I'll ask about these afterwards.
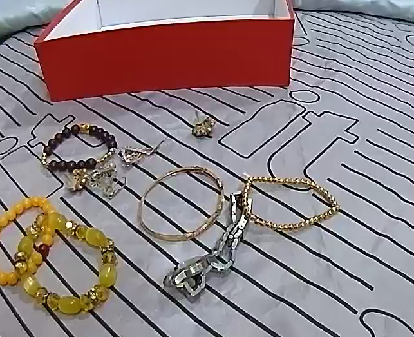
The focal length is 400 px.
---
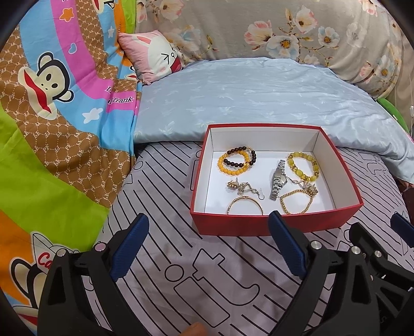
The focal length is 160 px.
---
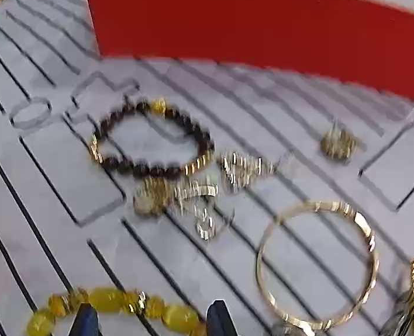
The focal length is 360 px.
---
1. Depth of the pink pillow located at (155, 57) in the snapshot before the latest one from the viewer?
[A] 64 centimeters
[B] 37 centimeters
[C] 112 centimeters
[A] 64 centimeters
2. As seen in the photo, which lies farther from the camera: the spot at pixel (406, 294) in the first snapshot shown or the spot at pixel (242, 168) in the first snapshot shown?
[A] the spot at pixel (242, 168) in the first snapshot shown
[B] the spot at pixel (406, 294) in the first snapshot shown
[A] the spot at pixel (242, 168) in the first snapshot shown
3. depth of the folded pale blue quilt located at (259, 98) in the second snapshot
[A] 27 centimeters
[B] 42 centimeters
[B] 42 centimeters
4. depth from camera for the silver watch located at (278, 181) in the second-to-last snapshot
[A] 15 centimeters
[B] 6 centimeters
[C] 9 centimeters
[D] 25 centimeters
[D] 25 centimeters
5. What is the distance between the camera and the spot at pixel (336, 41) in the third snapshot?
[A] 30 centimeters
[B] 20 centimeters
[B] 20 centimeters
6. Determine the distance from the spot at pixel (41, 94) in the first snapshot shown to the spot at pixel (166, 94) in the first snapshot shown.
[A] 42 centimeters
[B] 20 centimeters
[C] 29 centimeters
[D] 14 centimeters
[D] 14 centimeters
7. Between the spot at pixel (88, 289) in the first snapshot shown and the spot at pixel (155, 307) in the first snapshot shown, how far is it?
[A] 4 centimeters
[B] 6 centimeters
[A] 4 centimeters
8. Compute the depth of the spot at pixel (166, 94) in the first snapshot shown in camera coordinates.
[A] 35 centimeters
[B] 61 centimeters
[A] 35 centimeters
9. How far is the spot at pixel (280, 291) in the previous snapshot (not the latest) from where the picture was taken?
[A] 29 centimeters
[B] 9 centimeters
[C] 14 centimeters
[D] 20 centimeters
[C] 14 centimeters
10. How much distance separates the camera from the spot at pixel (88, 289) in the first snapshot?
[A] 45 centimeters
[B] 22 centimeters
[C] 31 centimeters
[B] 22 centimeters
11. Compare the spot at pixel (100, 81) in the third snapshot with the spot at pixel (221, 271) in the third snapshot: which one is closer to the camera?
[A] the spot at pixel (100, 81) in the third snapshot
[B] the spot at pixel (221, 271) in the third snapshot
[B] the spot at pixel (221, 271) in the third snapshot
